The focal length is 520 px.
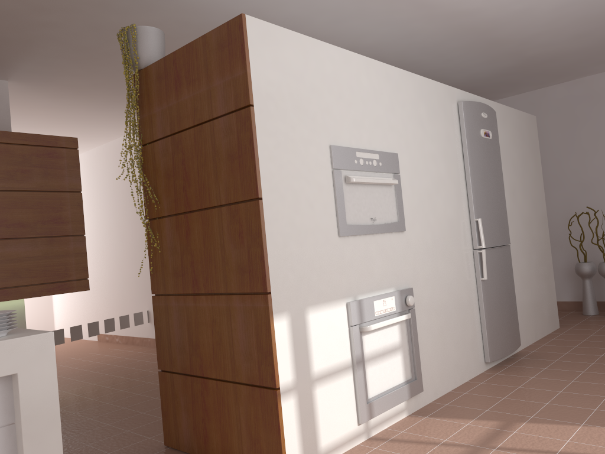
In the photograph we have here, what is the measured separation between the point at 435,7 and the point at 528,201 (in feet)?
6.48

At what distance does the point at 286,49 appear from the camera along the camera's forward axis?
243 centimetres

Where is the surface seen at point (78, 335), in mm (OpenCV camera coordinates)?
(-2201, 1064, 5143)

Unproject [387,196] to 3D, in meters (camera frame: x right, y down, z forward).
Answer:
(0.47, -0.17, 2.93)

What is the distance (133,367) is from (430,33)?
12.8 feet

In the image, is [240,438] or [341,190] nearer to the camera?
[240,438]

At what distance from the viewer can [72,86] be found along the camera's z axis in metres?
4.38

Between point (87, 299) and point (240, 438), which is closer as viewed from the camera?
point (240, 438)

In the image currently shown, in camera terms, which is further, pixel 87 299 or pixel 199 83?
pixel 87 299

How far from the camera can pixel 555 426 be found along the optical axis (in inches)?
99.8

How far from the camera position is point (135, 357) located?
5.45m

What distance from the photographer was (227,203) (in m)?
2.35

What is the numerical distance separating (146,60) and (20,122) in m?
3.22

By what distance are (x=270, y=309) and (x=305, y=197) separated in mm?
556

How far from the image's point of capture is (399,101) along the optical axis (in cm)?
313

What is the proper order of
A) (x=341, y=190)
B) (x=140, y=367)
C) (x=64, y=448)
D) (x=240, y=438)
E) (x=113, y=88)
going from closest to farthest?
(x=240, y=438)
(x=341, y=190)
(x=64, y=448)
(x=113, y=88)
(x=140, y=367)

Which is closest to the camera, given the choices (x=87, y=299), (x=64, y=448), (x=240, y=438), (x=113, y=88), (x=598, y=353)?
(x=240, y=438)

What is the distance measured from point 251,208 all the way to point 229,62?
66cm

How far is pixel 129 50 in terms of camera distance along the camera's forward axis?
2.77 metres

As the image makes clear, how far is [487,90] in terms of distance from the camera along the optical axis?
18.9 feet

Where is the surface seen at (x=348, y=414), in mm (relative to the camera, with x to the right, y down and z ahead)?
(219, 898, 2509)

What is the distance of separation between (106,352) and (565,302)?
5.16m

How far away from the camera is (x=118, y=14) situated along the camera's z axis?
10.5 ft
